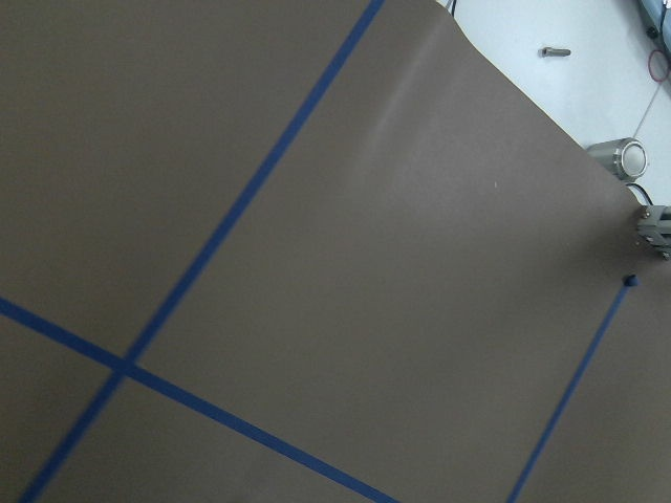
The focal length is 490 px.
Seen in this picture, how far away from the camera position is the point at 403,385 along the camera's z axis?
0.447 meters

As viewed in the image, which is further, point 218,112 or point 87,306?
point 218,112

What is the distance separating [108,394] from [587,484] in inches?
19.76

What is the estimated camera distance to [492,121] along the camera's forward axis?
464 millimetres

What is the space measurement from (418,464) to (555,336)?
0.193 metres

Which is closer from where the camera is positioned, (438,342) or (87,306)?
(87,306)

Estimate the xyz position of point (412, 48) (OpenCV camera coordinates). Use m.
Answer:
(0.068, -0.182, 0.431)

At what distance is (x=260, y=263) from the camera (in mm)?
395

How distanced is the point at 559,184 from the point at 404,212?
0.179 meters

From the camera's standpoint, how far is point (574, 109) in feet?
2.052

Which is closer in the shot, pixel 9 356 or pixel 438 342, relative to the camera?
pixel 9 356

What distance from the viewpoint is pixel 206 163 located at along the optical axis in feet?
1.232

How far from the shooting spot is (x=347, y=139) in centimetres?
41.5

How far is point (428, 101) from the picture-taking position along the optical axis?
0.440m

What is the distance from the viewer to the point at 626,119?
658 millimetres

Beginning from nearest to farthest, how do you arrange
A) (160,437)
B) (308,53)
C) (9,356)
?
(9,356) → (160,437) → (308,53)

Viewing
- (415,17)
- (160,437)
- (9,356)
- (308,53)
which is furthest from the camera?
(415,17)

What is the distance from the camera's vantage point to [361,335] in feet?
1.408

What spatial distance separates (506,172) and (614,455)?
34.8cm

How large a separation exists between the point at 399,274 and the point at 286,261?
0.347ft

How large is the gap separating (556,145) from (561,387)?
0.252 metres

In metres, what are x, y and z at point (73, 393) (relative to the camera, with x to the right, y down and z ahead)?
(-0.190, 0.101, 0.352)

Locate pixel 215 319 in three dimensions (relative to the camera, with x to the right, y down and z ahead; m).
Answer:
(-0.095, 0.051, 0.384)
